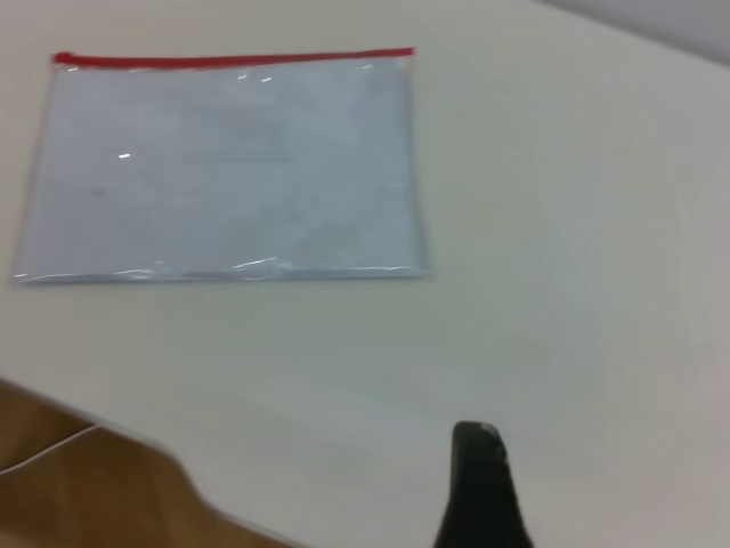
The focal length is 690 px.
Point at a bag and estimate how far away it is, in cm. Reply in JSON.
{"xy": [228, 160], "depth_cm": 59.7}
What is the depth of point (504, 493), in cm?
10.0
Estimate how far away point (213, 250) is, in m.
0.553
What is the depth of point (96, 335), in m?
0.509
